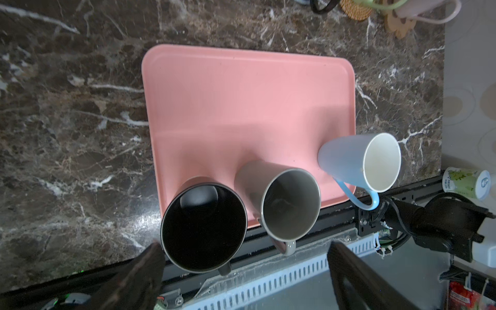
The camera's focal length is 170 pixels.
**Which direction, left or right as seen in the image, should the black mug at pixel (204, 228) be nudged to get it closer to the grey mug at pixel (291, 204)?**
right

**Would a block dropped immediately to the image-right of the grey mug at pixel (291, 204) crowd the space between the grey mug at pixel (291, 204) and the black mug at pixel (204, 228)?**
no

